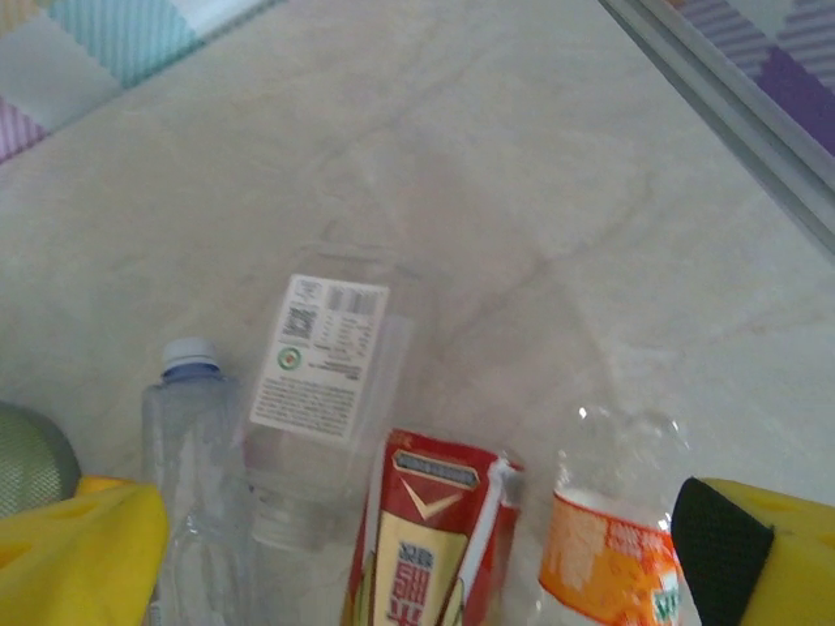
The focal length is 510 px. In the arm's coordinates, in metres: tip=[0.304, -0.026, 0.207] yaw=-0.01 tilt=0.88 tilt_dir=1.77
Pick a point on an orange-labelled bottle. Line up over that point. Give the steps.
Orange-labelled bottle: at (607, 553)
Going straight down, the gripper lands at: (500, 518)
Offset right in the image ≈ 0.042 m
Offset up in the image ≈ -0.014 m
Image right, in the arm's axes = (cos(yaw), sin(yaw)) = (cos(-0.01), sin(-0.01)) = (1.000, -0.010)
Image up, in the arm's axes = (-sin(yaw), cos(yaw)) = (0.010, 1.000)
Move = offset right × image right + offset up × image up = 0.042 × (1.000, -0.010) + (-0.014) × (0.010, 1.000) = (0.042, -0.014) m
Goal = tip + move = (0.304, -0.026) + (0.042, -0.014) = (0.346, -0.040) m
Distance to move = √(0.042² + (-0.014)²) = 0.044 m
Lined up to begin with (within 0.02 m)? 0.044 ≥ 0.02, so no
